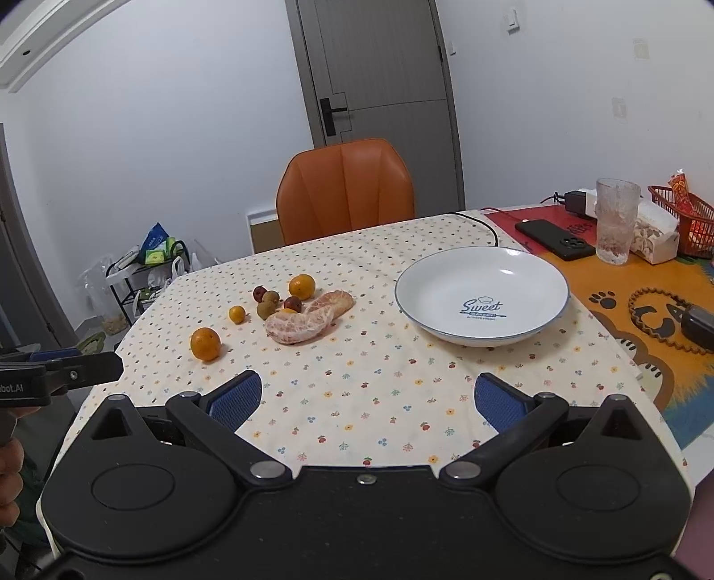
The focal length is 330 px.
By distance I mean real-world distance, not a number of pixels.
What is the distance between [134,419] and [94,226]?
2.714m

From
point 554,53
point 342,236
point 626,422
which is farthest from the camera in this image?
point 554,53

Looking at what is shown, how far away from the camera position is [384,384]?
322 mm

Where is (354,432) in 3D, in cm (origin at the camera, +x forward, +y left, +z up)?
(27.6, 1.1, -12.1)

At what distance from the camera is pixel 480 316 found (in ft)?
1.245

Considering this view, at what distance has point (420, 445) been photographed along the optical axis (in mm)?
251

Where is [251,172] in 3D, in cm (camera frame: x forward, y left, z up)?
(189.1, 72.3, 75.8)

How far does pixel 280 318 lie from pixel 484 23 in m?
1.585

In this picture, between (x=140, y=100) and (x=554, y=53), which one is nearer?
(x=554, y=53)

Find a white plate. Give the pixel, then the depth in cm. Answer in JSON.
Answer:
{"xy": [447, 276], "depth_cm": 44.9}

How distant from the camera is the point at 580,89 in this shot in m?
0.732

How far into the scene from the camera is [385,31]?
1538 millimetres

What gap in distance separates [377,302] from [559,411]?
381 millimetres

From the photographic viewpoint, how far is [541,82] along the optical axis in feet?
2.995

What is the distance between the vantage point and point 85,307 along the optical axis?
2.061 metres

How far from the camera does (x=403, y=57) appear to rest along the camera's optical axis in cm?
163.2

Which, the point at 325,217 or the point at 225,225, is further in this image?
the point at 225,225

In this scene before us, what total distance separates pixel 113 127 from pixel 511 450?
8.432 ft
